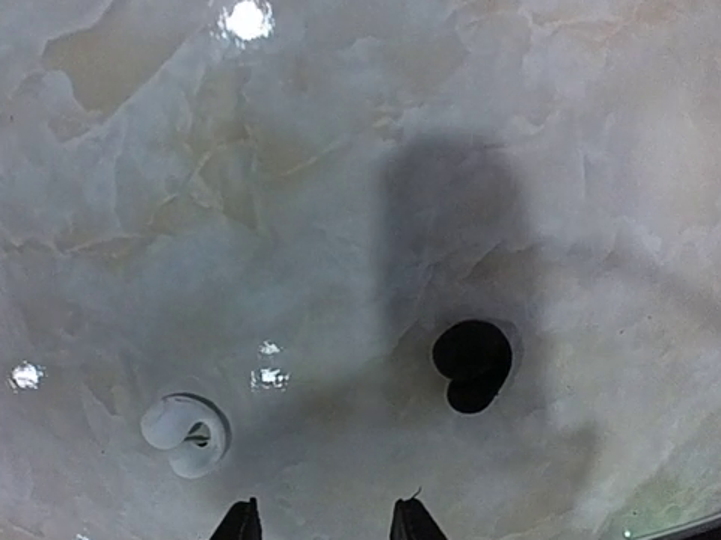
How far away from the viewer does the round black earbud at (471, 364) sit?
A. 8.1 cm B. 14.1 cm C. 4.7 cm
B

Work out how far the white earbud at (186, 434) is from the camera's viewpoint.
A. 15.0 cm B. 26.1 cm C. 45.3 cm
A

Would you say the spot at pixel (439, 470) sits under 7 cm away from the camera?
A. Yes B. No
B

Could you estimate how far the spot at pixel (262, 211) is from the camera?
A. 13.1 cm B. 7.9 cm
A

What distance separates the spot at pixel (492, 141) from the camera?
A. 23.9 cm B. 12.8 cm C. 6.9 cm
B

